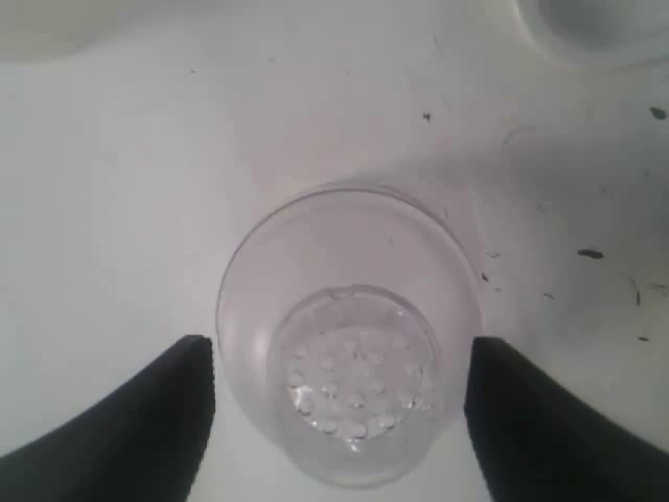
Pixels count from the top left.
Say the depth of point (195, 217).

From where the picture was taken, point (195, 217) is about 18.0 centimeters away.

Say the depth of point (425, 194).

From where the picture was taken, point (425, 194) is about 17.7 centimeters away.

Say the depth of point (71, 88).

From where the picture was taken, point (71, 88) is about 17.6 centimeters away.

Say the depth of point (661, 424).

From where the picture was taken, point (661, 424) is about 18.6 centimeters away.

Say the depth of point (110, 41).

From where the picture was taken, point (110, 41) is about 17.4 centimeters away.

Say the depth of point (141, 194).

From where the picture was taken, point (141, 194) is about 18.0 centimeters away.

